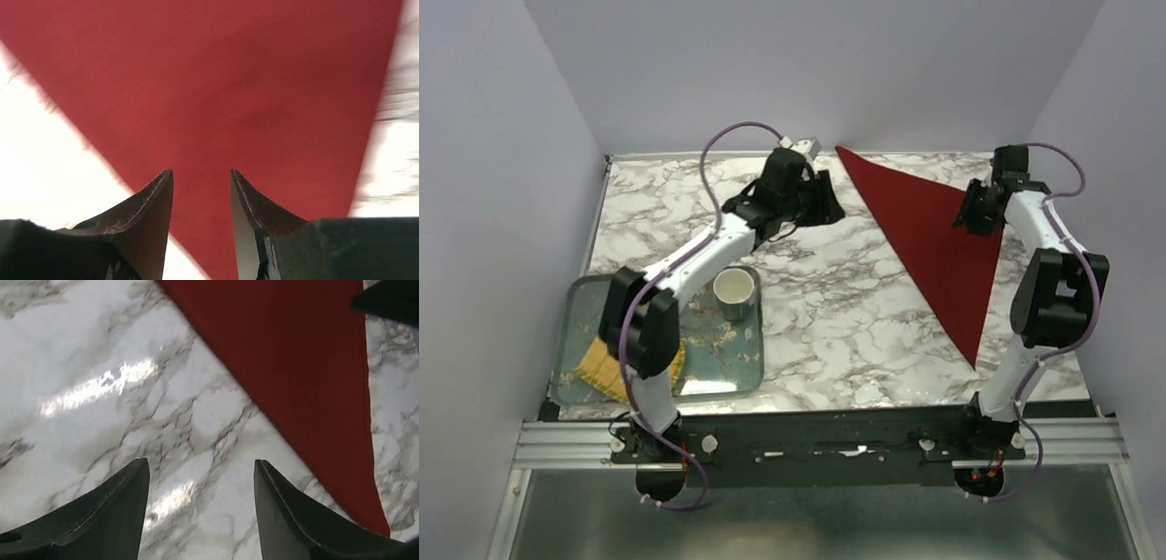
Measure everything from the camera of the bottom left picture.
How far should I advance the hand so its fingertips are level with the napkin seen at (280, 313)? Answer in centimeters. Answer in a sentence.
I'd say 29.1 cm.
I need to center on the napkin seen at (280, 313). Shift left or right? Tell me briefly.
Right, that's it.
